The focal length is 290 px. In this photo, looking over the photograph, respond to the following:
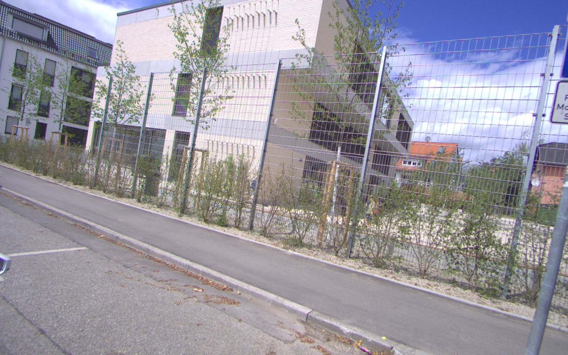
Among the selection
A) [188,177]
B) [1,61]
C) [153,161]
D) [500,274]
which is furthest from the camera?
[1,61]

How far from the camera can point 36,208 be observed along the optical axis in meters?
7.45

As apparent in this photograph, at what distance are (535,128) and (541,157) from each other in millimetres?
433

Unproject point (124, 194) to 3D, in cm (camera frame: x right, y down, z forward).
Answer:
(-537, 29, 975)

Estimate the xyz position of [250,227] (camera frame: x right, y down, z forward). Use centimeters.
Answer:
(-85, 98, 708)

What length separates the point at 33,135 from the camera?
28.0 meters

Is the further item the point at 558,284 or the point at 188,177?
the point at 188,177

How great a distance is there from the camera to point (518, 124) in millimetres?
4619

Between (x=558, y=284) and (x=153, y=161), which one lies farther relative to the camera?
(x=153, y=161)

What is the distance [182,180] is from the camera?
8.20 m

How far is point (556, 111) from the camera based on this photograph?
6.67 ft

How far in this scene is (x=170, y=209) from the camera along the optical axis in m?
8.54

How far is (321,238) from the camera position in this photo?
636 centimetres

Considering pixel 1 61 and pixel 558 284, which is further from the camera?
pixel 1 61

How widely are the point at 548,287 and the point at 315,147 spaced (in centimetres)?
1554

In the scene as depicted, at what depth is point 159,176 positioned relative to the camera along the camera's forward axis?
8.65 metres

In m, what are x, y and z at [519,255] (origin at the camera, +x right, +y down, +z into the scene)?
(3.50, 1.01, 4.37)

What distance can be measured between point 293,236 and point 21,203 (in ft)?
23.8

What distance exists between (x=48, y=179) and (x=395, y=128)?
13432 mm

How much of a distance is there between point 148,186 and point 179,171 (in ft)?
4.52

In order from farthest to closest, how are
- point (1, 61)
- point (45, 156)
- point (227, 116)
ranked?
point (1, 61) > point (227, 116) > point (45, 156)

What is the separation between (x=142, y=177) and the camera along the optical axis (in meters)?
8.91

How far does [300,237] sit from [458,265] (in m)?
3.43
